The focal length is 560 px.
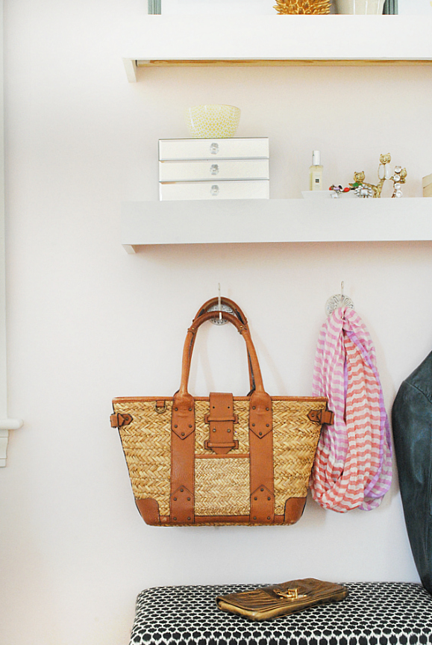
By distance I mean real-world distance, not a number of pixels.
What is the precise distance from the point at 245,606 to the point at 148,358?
2.03ft

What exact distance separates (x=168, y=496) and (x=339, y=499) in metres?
0.41

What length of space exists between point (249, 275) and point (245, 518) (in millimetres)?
596

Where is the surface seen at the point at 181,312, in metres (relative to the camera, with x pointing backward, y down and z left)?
(-1.44, -0.03, 0.09)

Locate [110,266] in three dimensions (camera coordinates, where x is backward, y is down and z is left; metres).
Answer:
(-1.44, -0.15, 0.27)

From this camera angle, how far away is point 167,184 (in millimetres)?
1288

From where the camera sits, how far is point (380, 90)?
1.46m

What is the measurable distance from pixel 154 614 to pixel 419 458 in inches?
28.4

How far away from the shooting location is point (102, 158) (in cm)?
143

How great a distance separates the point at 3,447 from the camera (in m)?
1.41

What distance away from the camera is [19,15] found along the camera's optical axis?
4.67 ft

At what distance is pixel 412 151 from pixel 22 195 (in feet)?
3.35

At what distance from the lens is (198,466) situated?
1.28m

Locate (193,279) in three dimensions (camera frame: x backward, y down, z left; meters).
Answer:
(-1.44, -0.11, 0.06)

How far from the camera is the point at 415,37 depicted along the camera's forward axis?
1279 millimetres

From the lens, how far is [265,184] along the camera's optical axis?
1.29 m

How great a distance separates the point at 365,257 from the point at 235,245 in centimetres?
34

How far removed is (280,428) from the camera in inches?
51.3
